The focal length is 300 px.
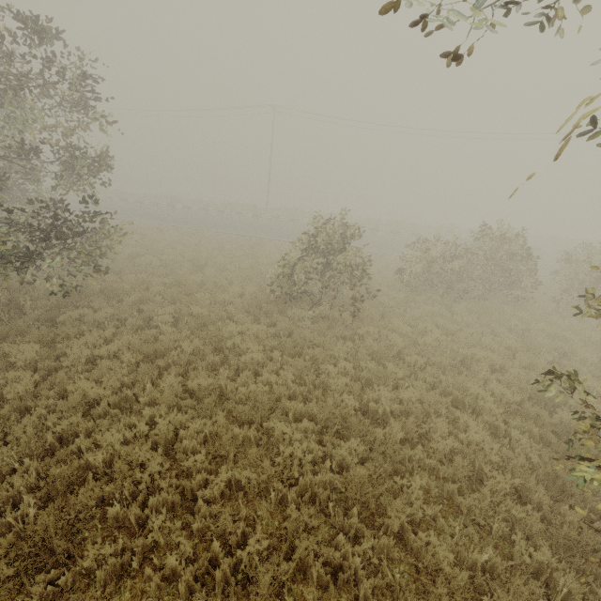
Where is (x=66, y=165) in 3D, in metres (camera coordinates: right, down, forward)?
(-6.89, -3.96, 8.84)

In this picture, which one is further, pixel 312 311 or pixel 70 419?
pixel 312 311

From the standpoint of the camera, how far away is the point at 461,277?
567 inches

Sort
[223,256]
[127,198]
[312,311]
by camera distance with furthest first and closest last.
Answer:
[127,198]
[223,256]
[312,311]

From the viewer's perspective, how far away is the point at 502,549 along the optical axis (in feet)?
14.5

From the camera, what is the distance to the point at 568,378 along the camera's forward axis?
411cm

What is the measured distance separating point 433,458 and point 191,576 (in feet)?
14.2

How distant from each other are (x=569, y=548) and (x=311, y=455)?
3.73 m

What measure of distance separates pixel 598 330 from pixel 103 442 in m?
15.8

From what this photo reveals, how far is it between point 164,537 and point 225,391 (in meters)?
2.98

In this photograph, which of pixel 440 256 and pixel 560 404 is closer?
pixel 560 404

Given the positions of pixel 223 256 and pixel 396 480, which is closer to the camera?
pixel 396 480

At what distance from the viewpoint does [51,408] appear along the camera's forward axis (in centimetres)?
588

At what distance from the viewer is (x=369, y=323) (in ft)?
33.5

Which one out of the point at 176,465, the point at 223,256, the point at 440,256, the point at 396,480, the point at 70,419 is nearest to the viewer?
the point at 396,480

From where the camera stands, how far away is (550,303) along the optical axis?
44.4 ft

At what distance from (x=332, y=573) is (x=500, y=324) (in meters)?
11.2

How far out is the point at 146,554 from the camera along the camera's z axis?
13.0 ft

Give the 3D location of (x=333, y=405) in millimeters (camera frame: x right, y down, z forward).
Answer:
(687, 2159, 6195)

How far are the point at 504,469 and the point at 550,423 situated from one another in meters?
2.05

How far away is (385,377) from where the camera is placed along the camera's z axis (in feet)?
24.1

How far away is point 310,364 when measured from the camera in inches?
313
